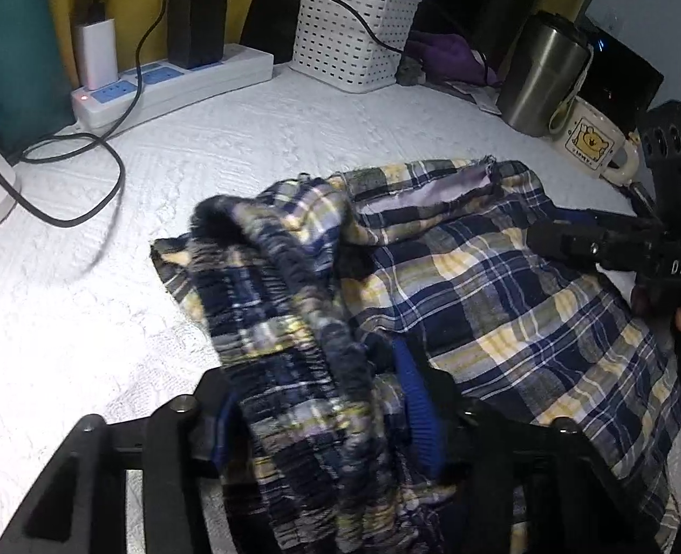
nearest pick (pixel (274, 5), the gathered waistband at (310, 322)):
gathered waistband at (310, 322)
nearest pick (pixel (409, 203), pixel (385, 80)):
pixel (409, 203)
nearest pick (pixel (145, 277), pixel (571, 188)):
pixel (145, 277)
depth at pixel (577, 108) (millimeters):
311
